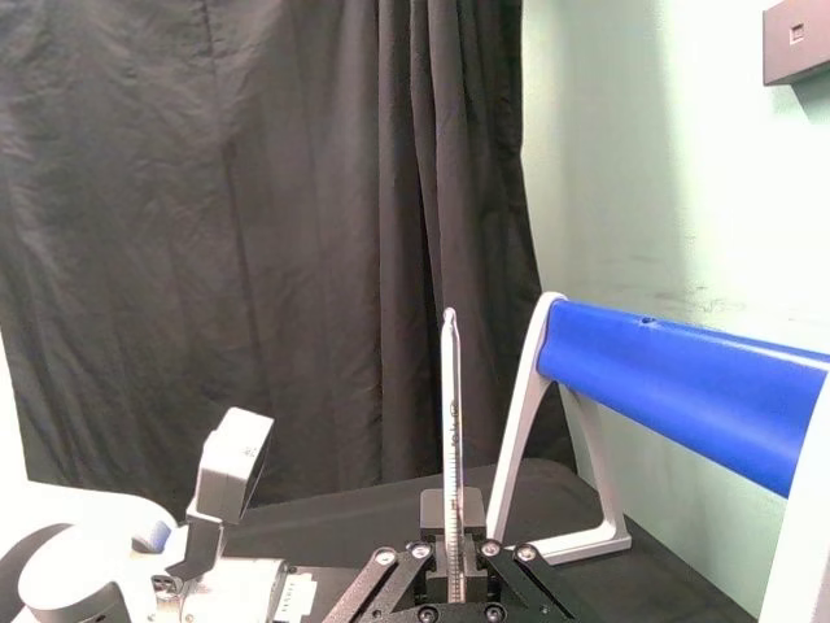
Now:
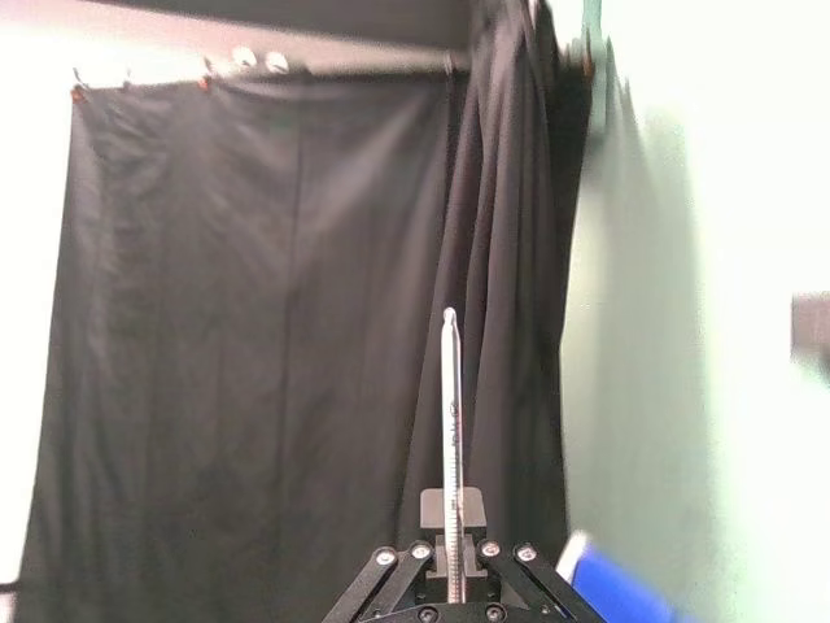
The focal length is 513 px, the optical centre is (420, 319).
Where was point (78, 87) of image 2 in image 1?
out of view
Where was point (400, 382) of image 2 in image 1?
[358, 218]
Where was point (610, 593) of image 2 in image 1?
[581, 325]
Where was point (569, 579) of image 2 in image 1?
[541, 330]
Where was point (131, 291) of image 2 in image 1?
[50, 174]
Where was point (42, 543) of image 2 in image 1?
[40, 442]
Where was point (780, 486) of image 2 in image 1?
[753, 233]
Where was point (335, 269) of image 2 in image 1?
[267, 109]
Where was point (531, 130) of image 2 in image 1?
out of view
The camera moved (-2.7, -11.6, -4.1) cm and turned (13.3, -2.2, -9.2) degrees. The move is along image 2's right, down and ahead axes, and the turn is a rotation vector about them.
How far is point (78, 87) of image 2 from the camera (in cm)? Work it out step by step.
Match in image 1: out of view, so can't triangulate
Depth by eye ~ 148.7 cm
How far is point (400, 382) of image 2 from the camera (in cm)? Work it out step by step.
Match in image 1: (358, 218)
Lens distortion: small
Corrected for the turn = (358, 218) rotated by (-13.3, 2.2, 9.2) degrees = (386, 331)
Disparity in y = 331 - 382 = -51 px
Pixels from centre = 331 - 319 = 12 px
Depth = (focal length * move down - pixels from centre * move ahead) / disparity = (513 * (-11.6) - 12 * (-4.1)) / (-51) = (-5950.8 - (-49.2)) / (-51) = -5901.6 / (-51) = 115.7 cm
